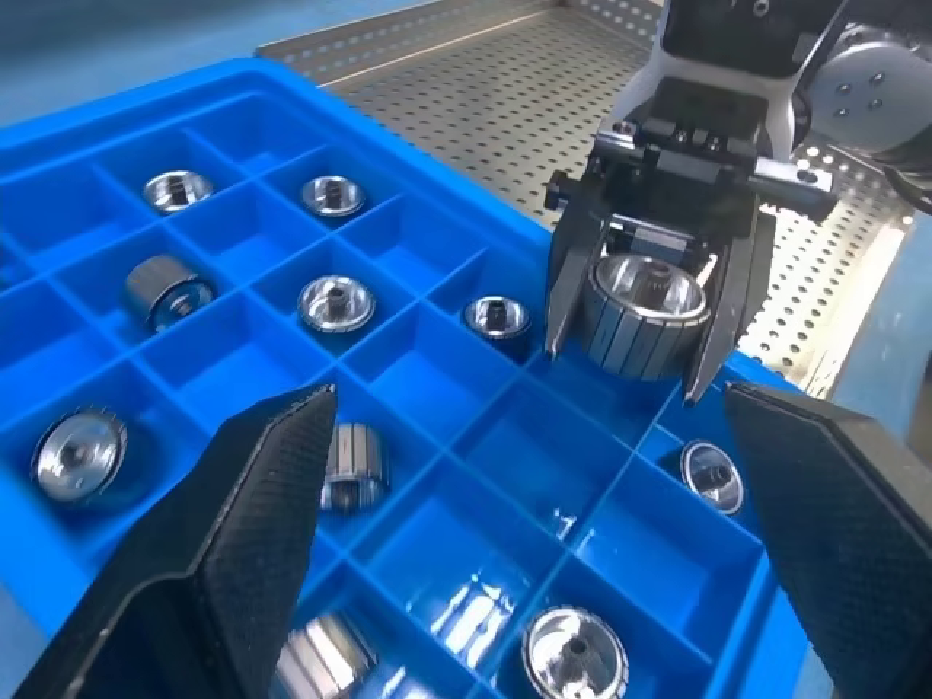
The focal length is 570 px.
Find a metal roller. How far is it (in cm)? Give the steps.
Pixel: (645, 312)
Edges: (582, 303), (699, 332)
Size in pixels = sqrt((699 - 582)^2 + (332 - 303)^2) = 121 px
Real size ≈ 3.6 cm
Distance from the camera = focal length * real size / size in pixels = 570 * 3.6 / 121 = 17.0 cm
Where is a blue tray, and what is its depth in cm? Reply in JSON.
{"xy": [548, 476], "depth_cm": 23.8}
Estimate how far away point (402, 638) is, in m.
0.178
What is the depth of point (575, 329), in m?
0.186
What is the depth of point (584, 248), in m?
0.185
